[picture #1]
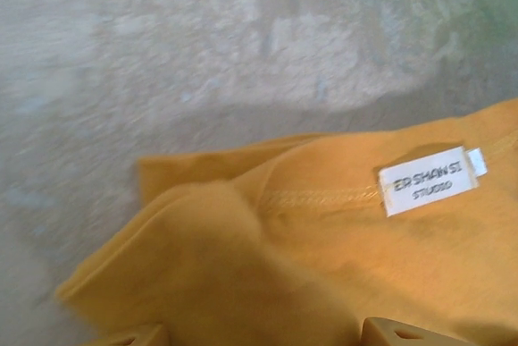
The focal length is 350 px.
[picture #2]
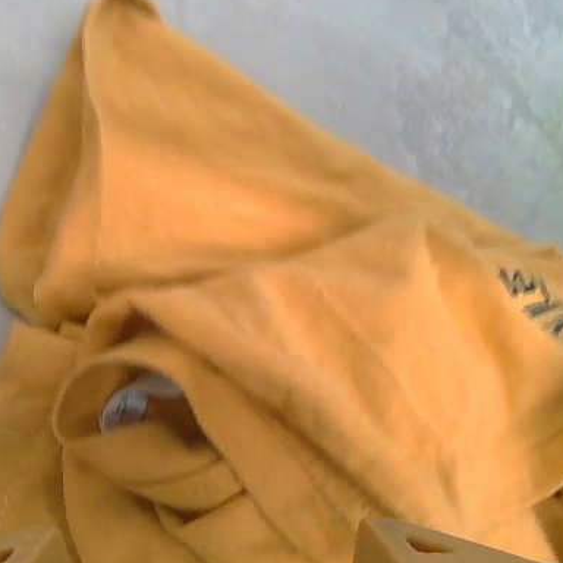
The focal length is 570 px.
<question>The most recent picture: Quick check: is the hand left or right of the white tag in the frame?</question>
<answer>Right</answer>
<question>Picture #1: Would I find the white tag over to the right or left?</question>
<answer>Right</answer>
